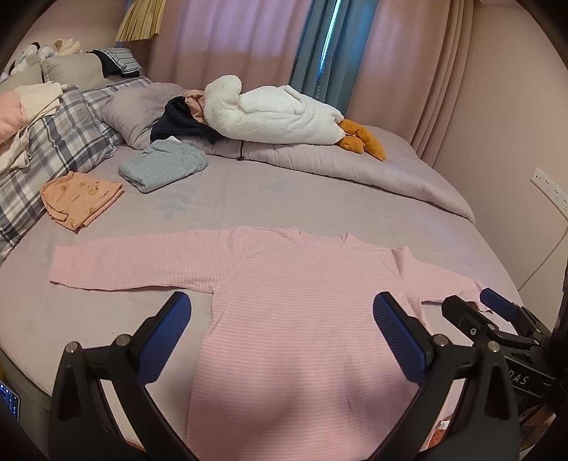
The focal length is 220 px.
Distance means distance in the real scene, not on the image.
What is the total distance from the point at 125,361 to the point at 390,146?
1348mm

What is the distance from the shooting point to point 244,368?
22.9 centimetres

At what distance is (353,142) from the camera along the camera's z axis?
82.8 centimetres

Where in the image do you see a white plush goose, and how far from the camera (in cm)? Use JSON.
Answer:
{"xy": [277, 115], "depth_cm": 59.8}

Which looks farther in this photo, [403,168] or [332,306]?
[403,168]

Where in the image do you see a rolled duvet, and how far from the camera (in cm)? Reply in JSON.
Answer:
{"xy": [337, 159], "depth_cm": 70.0}

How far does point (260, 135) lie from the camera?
62.8 cm

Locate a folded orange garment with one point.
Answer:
(80, 198)

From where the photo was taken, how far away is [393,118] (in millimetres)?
1264

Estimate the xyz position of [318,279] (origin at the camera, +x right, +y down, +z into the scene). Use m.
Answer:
(0.059, 0.084, 0.369)

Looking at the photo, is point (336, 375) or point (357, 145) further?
point (357, 145)

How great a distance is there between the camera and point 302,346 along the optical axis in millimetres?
268

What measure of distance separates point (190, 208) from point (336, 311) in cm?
36.8

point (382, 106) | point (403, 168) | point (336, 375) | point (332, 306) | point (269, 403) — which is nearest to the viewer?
point (269, 403)

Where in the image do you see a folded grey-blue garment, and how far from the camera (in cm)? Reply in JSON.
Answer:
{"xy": [162, 168], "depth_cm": 50.5}

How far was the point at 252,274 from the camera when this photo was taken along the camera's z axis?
350mm

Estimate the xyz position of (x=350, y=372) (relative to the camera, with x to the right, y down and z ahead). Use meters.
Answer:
(0.089, 0.194, 0.245)

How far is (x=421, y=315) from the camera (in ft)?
1.06

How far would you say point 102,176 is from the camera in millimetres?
474

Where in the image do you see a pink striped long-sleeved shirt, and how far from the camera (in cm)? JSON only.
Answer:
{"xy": [294, 301], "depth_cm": 32.4}

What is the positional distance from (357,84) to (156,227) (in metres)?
1.44

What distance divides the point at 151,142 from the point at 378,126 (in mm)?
1392
